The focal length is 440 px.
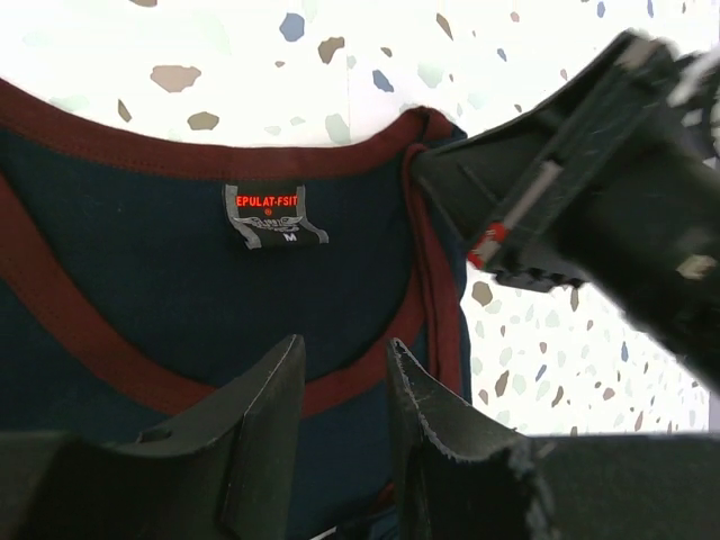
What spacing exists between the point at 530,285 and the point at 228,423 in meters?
0.153

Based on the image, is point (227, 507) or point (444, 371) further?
point (444, 371)

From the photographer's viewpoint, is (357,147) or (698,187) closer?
(698,187)

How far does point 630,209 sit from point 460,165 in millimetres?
88

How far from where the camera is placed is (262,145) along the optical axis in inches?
8.29

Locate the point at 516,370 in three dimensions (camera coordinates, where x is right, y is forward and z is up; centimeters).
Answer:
(11.2, 32.6, -7.2)

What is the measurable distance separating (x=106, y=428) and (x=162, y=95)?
13.9 centimetres

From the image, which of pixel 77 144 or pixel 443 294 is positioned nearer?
pixel 77 144

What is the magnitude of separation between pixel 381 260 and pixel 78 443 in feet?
0.702

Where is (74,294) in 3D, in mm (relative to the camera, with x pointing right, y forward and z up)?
(-113, 167, -8)

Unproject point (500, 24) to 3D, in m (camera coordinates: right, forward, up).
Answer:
(0.091, 0.299, 0.172)

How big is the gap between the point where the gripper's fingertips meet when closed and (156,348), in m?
0.089

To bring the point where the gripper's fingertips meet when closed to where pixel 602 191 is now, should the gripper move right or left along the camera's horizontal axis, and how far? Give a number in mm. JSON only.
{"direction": "right", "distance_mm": 90}

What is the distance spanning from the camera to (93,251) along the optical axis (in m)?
0.171

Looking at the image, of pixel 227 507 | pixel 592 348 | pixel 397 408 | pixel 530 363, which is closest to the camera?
pixel 227 507

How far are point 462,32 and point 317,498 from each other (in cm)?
29.1

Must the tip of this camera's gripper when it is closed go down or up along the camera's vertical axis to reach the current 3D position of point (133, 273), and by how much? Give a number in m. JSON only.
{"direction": "up", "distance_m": 0.024}

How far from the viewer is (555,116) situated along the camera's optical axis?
17.4 cm

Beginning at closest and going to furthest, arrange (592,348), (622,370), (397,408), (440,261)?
1. (397,408)
2. (440,261)
3. (592,348)
4. (622,370)

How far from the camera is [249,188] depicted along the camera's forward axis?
203 mm

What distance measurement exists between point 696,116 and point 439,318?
6.11 inches

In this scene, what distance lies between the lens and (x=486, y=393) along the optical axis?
0.308 meters

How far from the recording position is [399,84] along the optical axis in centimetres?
25.4

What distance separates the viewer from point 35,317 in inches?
6.28

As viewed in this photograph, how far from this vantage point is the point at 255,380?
0.335 ft

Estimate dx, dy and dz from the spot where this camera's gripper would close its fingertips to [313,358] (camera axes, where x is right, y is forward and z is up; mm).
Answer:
(-20, 78, -19)

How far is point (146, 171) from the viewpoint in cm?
18.0
